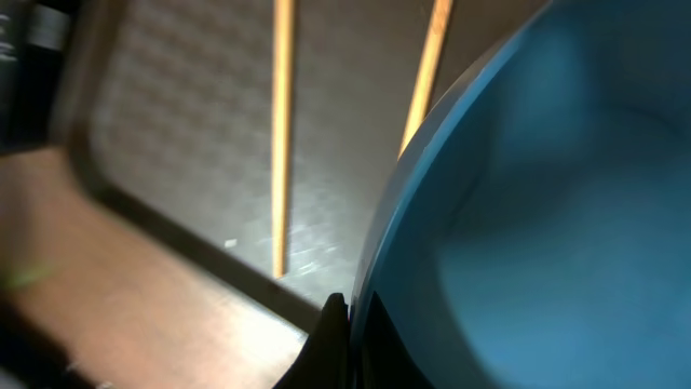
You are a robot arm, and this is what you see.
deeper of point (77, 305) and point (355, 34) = point (77, 305)
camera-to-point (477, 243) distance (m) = 0.123
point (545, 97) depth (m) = 0.106
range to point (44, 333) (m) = 0.261
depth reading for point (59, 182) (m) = 0.242
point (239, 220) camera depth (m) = 0.211
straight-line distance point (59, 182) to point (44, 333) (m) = 0.118
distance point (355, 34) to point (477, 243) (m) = 0.125
